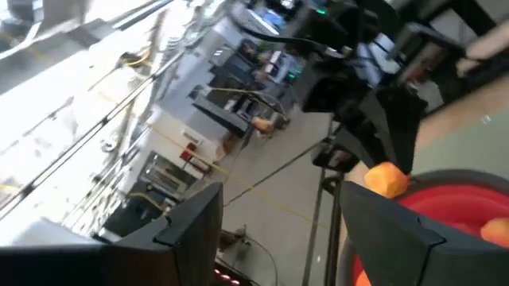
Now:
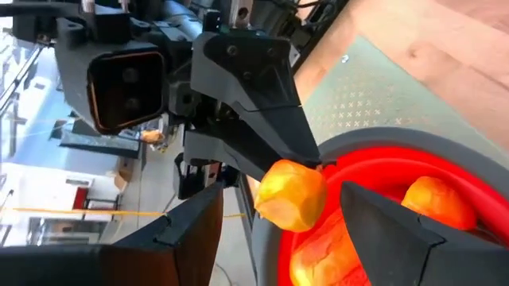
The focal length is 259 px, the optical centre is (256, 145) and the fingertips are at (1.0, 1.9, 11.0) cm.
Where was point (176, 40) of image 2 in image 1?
[361, 79]
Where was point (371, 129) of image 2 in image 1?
[472, 171]
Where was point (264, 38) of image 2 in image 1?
[412, 97]
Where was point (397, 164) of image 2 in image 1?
[485, 202]
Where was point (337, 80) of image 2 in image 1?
[469, 135]
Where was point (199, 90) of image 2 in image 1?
[362, 110]
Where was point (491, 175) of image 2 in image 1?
out of view
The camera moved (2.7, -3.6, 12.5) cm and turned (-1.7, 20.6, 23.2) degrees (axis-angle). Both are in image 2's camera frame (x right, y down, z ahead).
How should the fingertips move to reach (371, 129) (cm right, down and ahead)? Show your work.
In image 1: (472, 171)
Lens distortion: small, but the shift is too small to rely on once the turn is undone
Depth by eye ≈ 17.0 cm
Right of the camera = (x - centre x) × depth / focal length = (371 - 256) × 17.0 / 259 = 7.5 cm
Down from the camera = (y - centre y) × depth / focal length = (129 - 145) × 17.0 / 259 = -1.1 cm
Offset = (right, down, depth) - fingertips = (7.5, -1.1, 17.0) - (1.0, 1.9, 11.0) = (6.5, -3.0, 6.0) cm
Is that point where the fingertips would close? no
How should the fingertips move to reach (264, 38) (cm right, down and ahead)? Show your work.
In image 1: (412, 97)
Lens distortion: too large to triangulate
Depth by eye ≈ 13.4 cm
Right of the camera = (x - centre x) × depth / focal length = (264 - 256) × 13.4 / 259 = 0.4 cm
Down from the camera = (y - centre y) × depth / focal length = (38 - 145) × 13.4 / 259 = -5.5 cm
Offset = (right, down, depth) - fingertips = (0.4, -5.5, 13.4) - (1.0, 1.9, 11.0) = (-0.6, -7.4, 2.4) cm
Is that point where the fingertips would close? no
